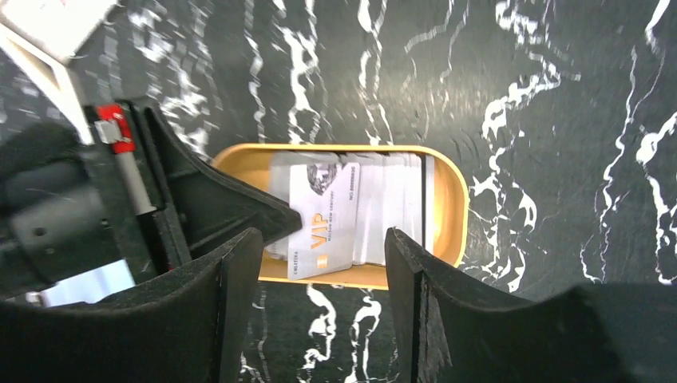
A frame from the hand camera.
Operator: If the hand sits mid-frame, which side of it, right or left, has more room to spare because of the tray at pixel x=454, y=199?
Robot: Left.
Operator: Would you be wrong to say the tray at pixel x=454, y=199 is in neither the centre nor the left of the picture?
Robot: No.
